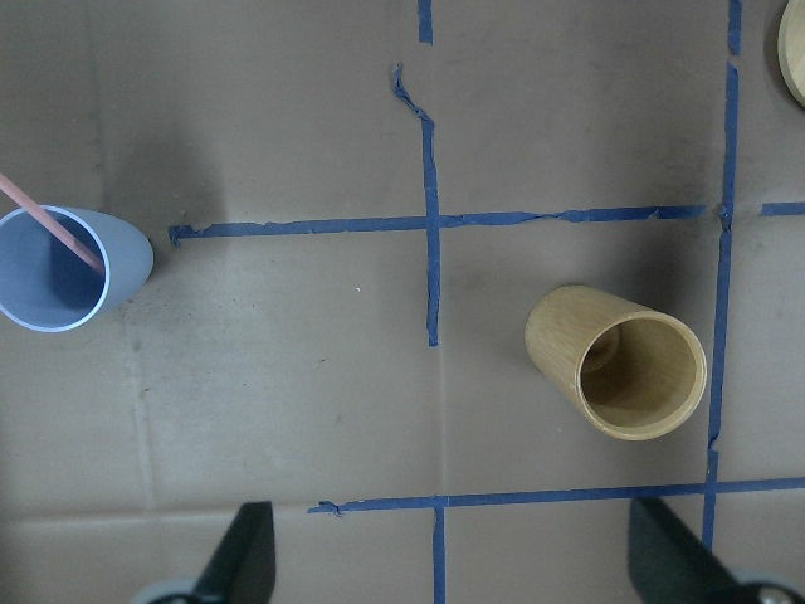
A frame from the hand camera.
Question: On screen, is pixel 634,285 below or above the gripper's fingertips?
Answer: above

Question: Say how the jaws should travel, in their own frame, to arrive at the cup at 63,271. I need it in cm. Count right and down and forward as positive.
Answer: [-26.2, -5.6, 27.0]

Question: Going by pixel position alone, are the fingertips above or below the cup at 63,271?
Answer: below

